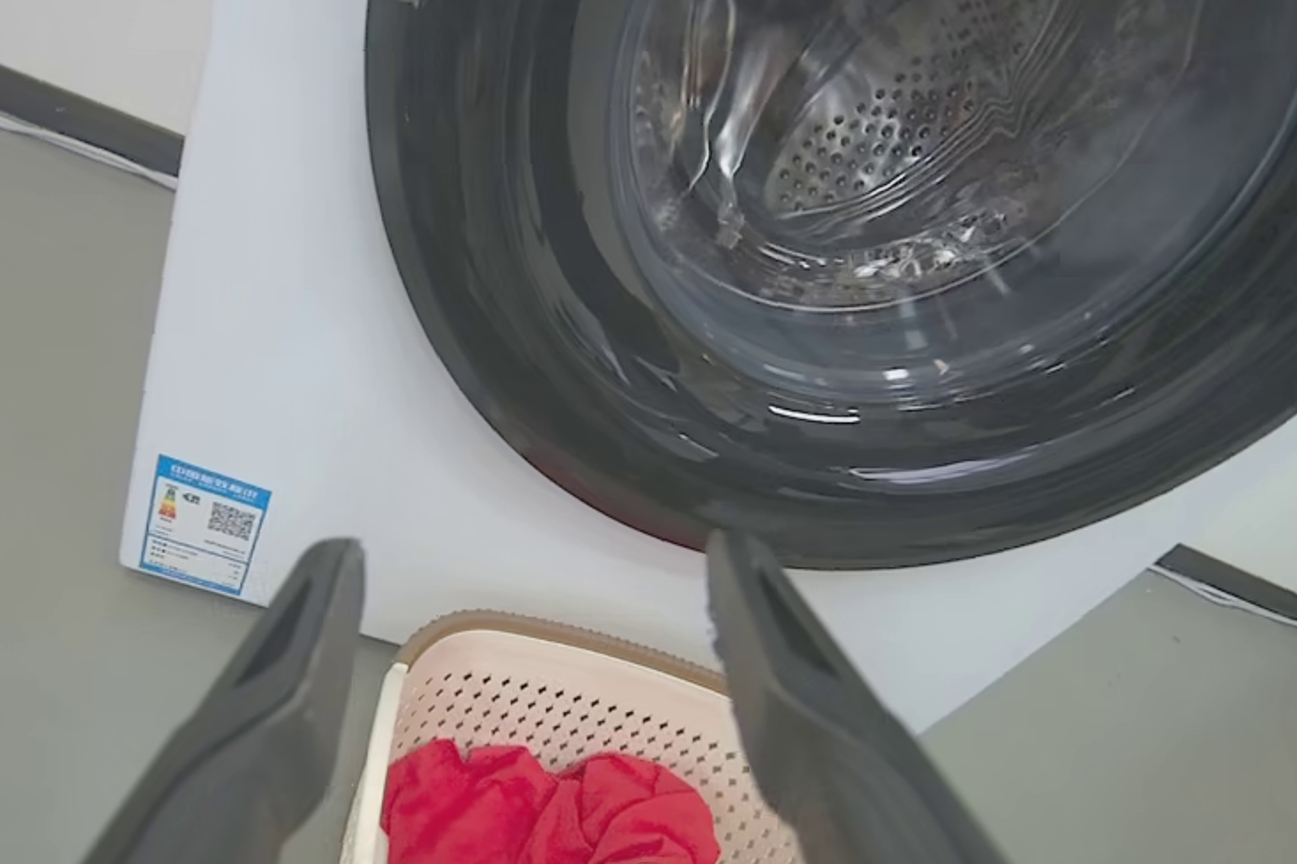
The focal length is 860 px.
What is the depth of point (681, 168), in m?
0.415
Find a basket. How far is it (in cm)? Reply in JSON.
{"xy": [500, 679], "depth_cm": 51.8}
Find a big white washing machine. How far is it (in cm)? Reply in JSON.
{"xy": [822, 184], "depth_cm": 43.5}
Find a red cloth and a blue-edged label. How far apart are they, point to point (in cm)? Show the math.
Red cloth: at (516, 843), depth ≈ 50.8 cm
Blue-edged label: at (209, 507), depth ≈ 55.0 cm
Gap in the image plane ≈ 27.9 cm
Depth gap = 55.0 - 50.8 = 4.2 cm
Straight-line distance = sqrt(gap in the image plane^2 + depth gap^2) = sqrt(27.9^2 + 4.2^2) = 28.2 cm
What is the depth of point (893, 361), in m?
0.468
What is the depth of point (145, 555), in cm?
57.6
